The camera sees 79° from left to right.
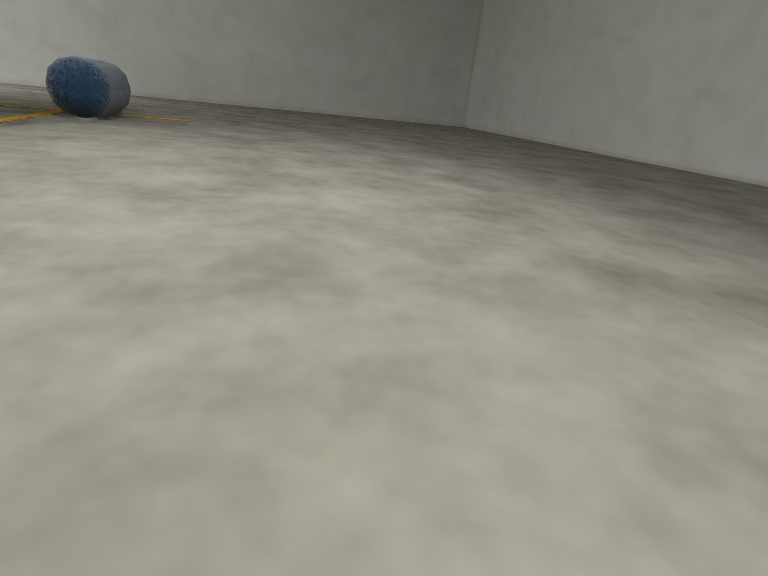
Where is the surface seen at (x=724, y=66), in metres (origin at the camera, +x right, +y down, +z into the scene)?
(2.669, -1.736, 3.627)

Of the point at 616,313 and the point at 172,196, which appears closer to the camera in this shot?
the point at 616,313

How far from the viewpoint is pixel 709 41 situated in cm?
374.2

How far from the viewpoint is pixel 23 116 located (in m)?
2.602

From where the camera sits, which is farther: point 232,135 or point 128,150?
point 232,135

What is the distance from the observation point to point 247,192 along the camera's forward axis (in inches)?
55.50

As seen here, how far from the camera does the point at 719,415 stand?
0.544 meters

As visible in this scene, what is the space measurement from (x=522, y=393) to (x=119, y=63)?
760.8 cm

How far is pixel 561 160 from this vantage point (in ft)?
11.946

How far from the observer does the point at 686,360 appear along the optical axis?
667 millimetres

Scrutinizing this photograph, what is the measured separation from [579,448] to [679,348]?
0.353 meters

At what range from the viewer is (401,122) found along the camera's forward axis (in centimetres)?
717.0

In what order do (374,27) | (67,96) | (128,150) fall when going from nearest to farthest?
(128,150) → (67,96) → (374,27)

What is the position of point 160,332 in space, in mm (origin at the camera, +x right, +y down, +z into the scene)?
(-286, 57, 591)

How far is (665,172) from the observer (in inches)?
141.07

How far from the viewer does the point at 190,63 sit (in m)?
6.543

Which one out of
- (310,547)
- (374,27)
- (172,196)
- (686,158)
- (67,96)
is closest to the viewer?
(310,547)

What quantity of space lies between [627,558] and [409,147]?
324.4 cm

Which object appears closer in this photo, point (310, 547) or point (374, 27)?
point (310, 547)

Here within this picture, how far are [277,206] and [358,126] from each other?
4.110 m

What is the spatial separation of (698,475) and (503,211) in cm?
117.8

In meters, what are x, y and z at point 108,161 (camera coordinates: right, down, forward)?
(-0.984, -0.452, 1.652)

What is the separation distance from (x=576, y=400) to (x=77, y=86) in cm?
332.7
